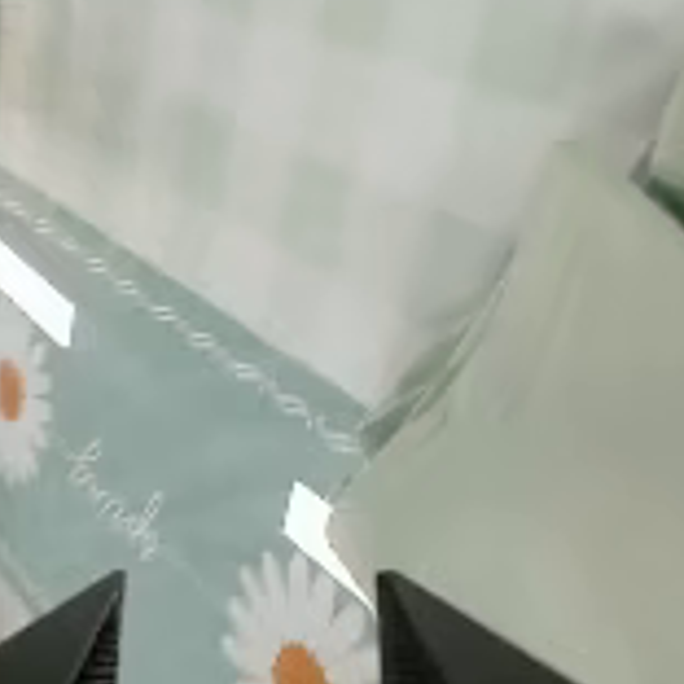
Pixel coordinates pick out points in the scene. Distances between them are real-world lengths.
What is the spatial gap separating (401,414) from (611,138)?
0.422 feet

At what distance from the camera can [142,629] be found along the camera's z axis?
54.9 centimetres

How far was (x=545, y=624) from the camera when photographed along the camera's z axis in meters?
0.338

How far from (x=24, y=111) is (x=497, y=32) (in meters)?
0.377

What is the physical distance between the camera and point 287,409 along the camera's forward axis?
434mm

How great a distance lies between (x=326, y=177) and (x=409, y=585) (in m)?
0.238

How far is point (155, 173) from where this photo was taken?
497 mm

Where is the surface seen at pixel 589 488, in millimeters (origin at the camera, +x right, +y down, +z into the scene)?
(78, 47, 326)

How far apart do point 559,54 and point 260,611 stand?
277 millimetres

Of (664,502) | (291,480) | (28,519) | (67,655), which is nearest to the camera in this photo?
(67,655)

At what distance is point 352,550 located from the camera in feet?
1.336

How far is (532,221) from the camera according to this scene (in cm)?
32.8

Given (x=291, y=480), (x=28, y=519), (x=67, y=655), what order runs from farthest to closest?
(x=28, y=519) > (x=291, y=480) > (x=67, y=655)

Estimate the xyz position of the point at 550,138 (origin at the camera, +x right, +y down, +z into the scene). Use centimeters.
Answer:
(6.3, -6.2, 31.9)

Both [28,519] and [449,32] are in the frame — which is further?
[28,519]

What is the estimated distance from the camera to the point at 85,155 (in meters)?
0.554

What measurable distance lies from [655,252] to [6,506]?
1.733 ft

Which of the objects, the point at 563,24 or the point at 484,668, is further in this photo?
the point at 563,24

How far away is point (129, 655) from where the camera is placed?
56.4cm

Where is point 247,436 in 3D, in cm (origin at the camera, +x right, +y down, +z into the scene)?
(-4.3, 4.3, 45.8)

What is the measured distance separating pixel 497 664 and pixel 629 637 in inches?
7.30

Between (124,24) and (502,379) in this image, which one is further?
(124,24)

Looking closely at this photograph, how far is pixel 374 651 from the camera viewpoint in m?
0.404
